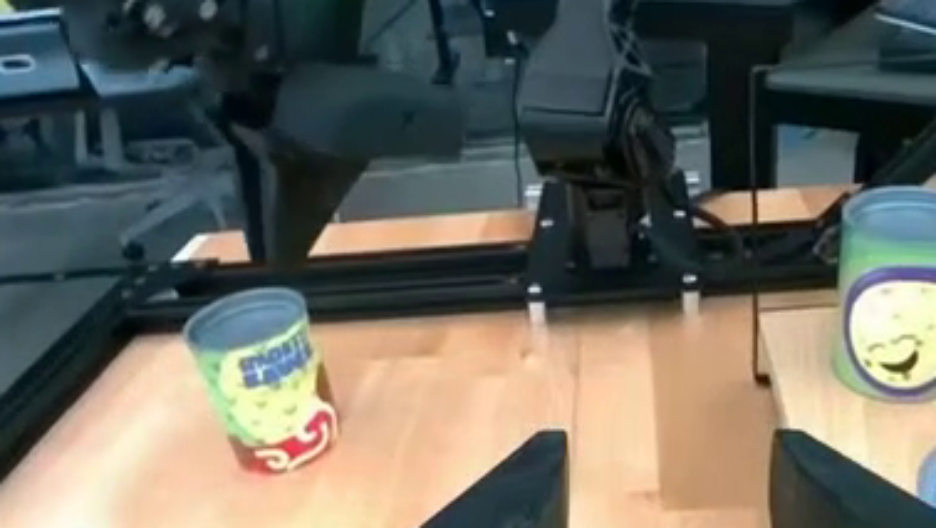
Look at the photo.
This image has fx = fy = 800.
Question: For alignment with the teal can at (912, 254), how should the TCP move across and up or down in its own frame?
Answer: Right by 12.8 centimetres, down by 3.6 centimetres

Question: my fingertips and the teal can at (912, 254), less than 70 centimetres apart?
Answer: Yes

